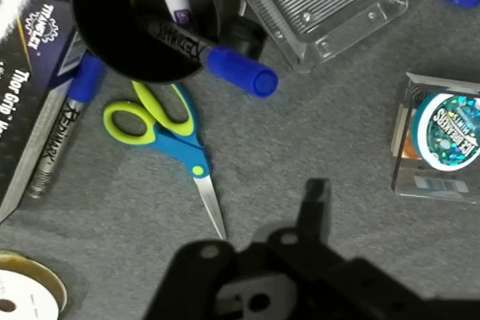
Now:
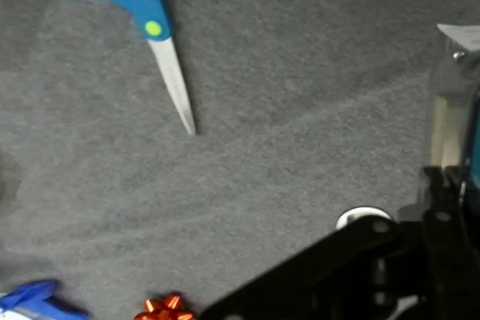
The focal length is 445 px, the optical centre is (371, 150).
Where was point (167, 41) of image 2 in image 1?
[207, 177]
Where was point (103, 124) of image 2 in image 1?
[155, 239]
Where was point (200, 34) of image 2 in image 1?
[227, 168]
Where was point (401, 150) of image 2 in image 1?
[377, 229]
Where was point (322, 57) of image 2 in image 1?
[314, 172]
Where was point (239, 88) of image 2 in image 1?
[256, 201]
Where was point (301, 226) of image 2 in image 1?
hidden
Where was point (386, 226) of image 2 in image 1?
on the gripper
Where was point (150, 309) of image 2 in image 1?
out of view
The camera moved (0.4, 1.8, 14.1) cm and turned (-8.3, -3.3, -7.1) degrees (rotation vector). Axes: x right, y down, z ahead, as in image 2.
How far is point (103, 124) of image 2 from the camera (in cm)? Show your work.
Match in image 1: (155, 239)
Lens distortion: small
Without the rotation = (155, 239) rotated by (8.3, 3.3, 7.1) degrees = (184, 148)
Parallax in x = 184 − 103 = 81 px
Pixels from centre = 184 − 371 = -187 px
Depth = (focal length × move right − pixels from centre × move ahead) ÷ parallax = (445 × 0.4 − (-187) × 14.1) ÷ 81 = (178 − (-2636.7)) ÷ 81 = 2814.7 ÷ 81 = 34.7 cm
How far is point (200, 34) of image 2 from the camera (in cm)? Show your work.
Match in image 1: (227, 168)
Lens distortion: small
Without the rotation = (227, 168) rotated by (8.3, 3.3, 7.1) degrees = (257, 87)
Parallax in x = 257 − 200 = 57 px
Pixels from centre = 257 − 371 = -114 px
Depth = (focal length × move right − pixels from centre × move ahead) ÷ parallax = (445 × 0.4 − (-114) × 14.1) ÷ 57 = (178 − (-1607.4)) ÷ 57 = 1785.4 ÷ 57 = 31.3 cm
